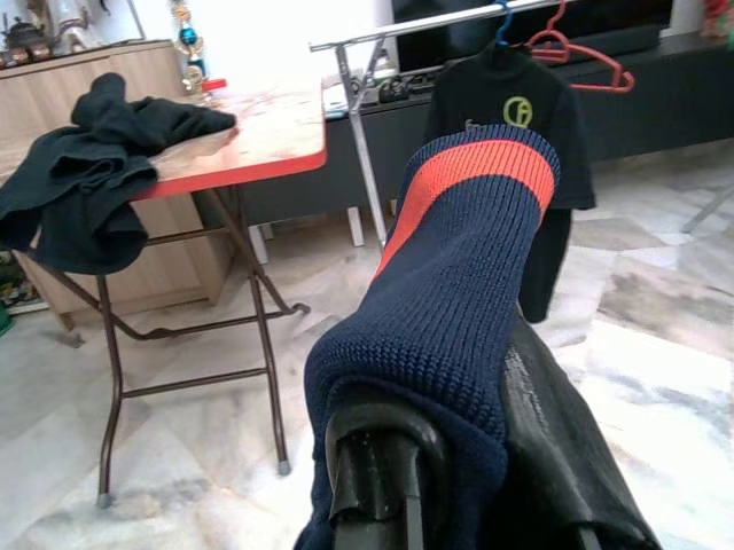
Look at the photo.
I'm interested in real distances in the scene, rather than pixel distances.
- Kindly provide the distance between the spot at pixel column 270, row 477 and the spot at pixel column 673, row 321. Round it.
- 44 in.
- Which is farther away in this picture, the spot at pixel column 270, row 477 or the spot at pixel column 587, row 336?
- The spot at pixel column 587, row 336.
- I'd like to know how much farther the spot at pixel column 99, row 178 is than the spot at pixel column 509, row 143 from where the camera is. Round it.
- 18 in.
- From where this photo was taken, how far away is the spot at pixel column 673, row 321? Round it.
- 48 in.
